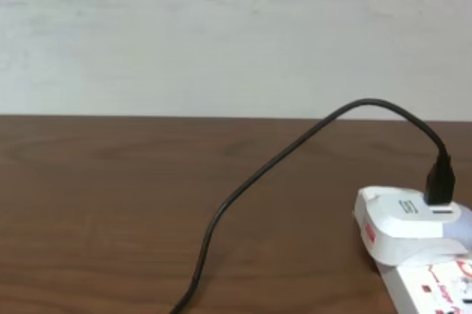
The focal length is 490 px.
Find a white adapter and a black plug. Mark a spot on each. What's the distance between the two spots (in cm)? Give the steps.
White adapter: at (420, 238), depth ≈ 31.9 cm
Black plug: at (439, 185), depth ≈ 32.7 cm
Gap in the image plane ≈ 3.9 cm
Depth gap = 32.7 − 31.9 = 0.8 cm
Straight-line distance = √(gap in the image plane² + depth gap²) = √(3.9² + 0.8²) = 4.0 cm
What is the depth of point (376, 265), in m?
0.364
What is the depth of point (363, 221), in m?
0.354
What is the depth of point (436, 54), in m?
0.562
